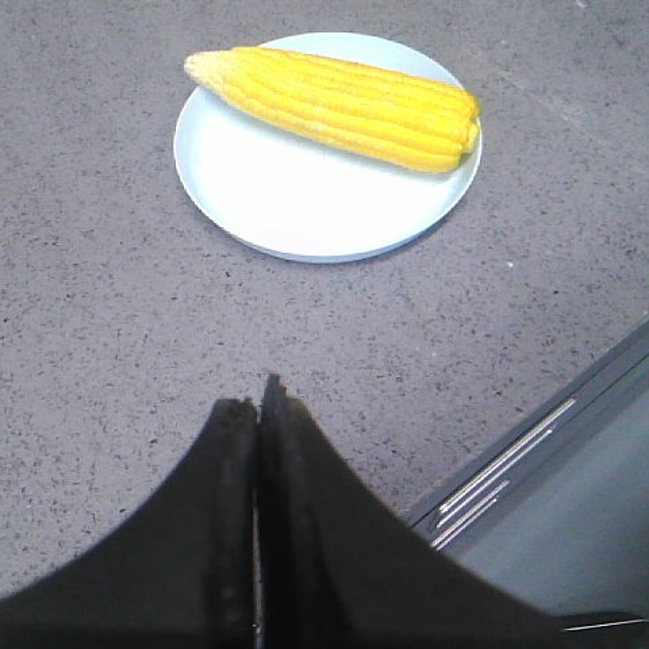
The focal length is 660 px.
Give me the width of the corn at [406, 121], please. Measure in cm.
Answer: 4.7 centimetres.
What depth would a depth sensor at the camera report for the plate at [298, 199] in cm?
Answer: 39.6 centimetres.
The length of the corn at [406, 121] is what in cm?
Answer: 18.6 centimetres.
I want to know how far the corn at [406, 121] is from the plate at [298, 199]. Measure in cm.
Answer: 7.5 centimetres.
